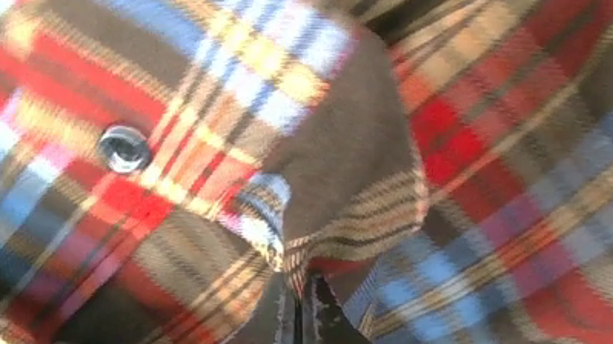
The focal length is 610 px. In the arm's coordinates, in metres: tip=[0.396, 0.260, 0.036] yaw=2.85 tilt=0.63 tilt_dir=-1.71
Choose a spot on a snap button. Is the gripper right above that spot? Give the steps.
Snap button: at (125, 146)
Going straight down, the gripper lands at: (301, 260)
Gap right in the image ≈ -0.038 m
Gap up in the image ≈ 0.033 m
Image right, in the arm's axes = (cos(yaw), sin(yaw)) = (cos(2.85), sin(2.85)) = (-0.958, 0.287)
Image up, in the arm's axes = (-sin(yaw), cos(yaw)) = (-0.287, -0.958)
Move = gap right × image right + gap up × image up = -0.038 × (-0.958, 0.287) + 0.033 × (-0.287, -0.958) = (0.027, -0.043) m
New position = tip + move = (0.396, 0.260) + (0.027, -0.043) = (0.423, 0.217) m
Distance to move = √(0.027² + (-0.043)²) = 0.051 m
Lined up (within 0.02 m)? 0.051 ≥ 0.02, so no
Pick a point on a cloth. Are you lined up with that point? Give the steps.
Cloth: at (331, 174)
Going straight down, the gripper lands at: (301, 260)
Gap right in the image ≈ 0.008 m
Gap up in the image ≈ 0.028 m
Image right, in the arm's axes = (cos(yaw), sin(yaw)) = (cos(2.85), sin(2.85)) = (-0.958, 0.287)
Image up, in the arm's axes = (-sin(yaw), cos(yaw)) = (-0.287, -0.958)
Move = gap right × image right + gap up × image up = 0.008 × (-0.958, 0.287) + 0.028 × (-0.287, -0.958) = (-0.016, -0.025) m
New position = tip + move = (0.396, 0.260) + (-0.016, -0.025) = (0.380, 0.235) m
Distance to move = √((-0.016)² + (-0.025)²) = 0.030 m
Lined up (within 0.02 m)? 0.030 ≥ 0.02, so no
